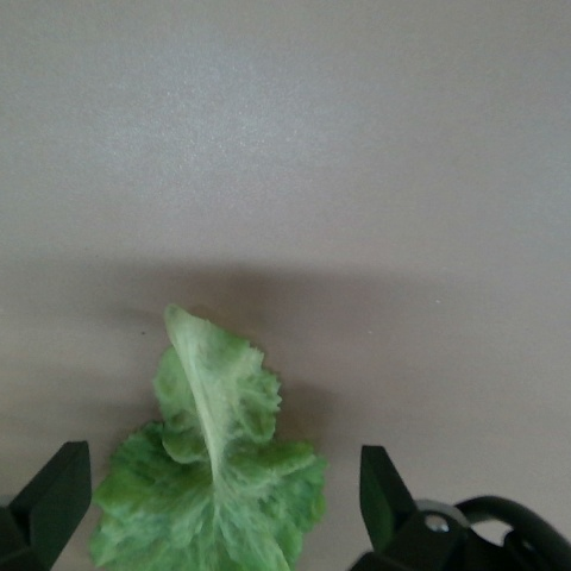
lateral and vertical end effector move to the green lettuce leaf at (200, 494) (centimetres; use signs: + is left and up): +2, -5
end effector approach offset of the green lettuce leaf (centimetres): 5
